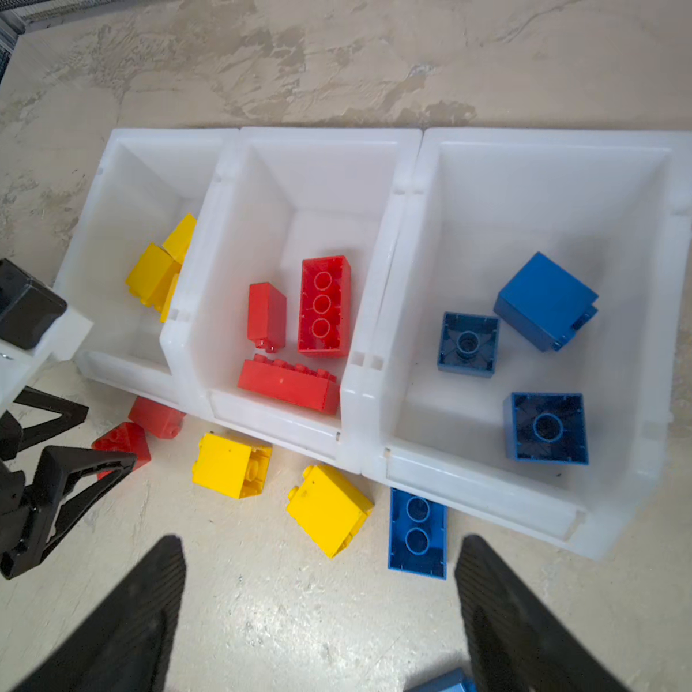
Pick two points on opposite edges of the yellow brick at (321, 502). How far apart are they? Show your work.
Actual span ≈ 4.1 cm
Opposite edges: (301, 484), (355, 534)
Span in pixels = √((355 − 301)² + (534 − 484)²) = 74 px
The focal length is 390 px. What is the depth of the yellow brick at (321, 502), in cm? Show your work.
Distance = focal length × actual span ÷ span in pixels = 390 × 4.1 ÷ 74 = 21.6 cm
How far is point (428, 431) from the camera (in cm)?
24.9
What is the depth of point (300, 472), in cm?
27.5
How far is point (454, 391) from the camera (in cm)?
25.0
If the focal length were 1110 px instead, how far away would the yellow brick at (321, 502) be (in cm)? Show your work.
Distance = focal length × actual span ÷ span in pixels = 1110 × 4.1 ÷ 74 = 61.5 cm
